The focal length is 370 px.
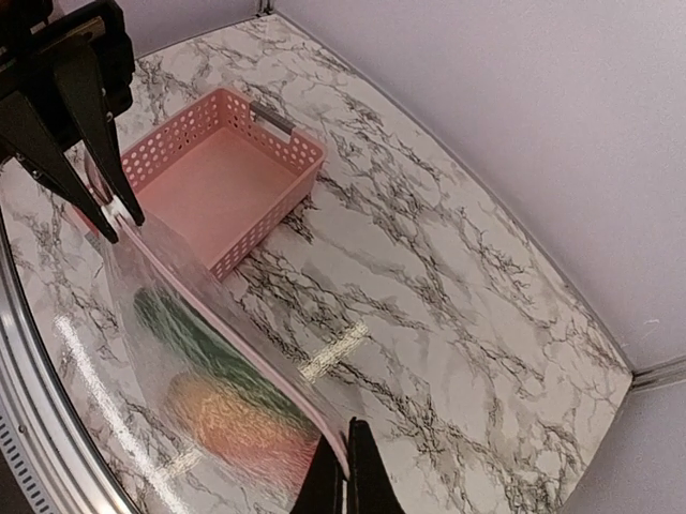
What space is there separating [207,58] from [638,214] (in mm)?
817

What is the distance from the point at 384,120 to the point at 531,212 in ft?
1.025

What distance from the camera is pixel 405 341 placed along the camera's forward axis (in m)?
0.467

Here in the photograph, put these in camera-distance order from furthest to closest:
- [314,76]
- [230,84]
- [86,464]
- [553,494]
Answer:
[314,76] > [230,84] > [553,494] > [86,464]

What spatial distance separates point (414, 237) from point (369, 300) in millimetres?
126

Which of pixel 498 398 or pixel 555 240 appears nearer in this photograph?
pixel 498 398

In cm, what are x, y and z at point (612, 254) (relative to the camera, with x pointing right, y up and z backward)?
(45.7, 0.0, -48.9)

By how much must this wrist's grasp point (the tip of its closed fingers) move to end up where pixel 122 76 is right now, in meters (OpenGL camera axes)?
(-0.116, 0.149, -0.070)

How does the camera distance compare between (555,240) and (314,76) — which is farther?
(314,76)

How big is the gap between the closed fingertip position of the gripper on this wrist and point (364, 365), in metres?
0.361

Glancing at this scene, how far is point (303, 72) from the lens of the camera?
66.6 centimetres

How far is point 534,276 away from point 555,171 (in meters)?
0.176

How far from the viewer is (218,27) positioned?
2.400 feet

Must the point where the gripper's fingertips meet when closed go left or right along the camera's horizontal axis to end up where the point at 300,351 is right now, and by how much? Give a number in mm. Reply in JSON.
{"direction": "left", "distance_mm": 42}

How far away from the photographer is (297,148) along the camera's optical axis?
19.56 inches

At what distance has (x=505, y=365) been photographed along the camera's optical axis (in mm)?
475

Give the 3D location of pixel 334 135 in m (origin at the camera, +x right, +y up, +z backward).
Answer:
(0.002, 0.199, -0.601)

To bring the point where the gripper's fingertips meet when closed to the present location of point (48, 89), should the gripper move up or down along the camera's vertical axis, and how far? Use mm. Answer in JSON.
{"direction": "up", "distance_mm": 125}

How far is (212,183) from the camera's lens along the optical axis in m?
0.513

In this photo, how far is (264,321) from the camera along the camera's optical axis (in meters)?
0.444

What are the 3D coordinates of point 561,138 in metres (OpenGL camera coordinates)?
(0.345, 0.176, -0.471)

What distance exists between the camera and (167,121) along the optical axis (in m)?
0.453

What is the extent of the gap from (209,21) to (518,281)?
85.2 cm

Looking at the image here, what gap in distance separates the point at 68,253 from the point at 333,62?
608mm

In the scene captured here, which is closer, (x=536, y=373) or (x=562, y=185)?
(x=536, y=373)

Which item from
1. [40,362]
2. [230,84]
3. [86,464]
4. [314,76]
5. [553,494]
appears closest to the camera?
[86,464]

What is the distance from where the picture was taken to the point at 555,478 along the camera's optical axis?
40.9 centimetres
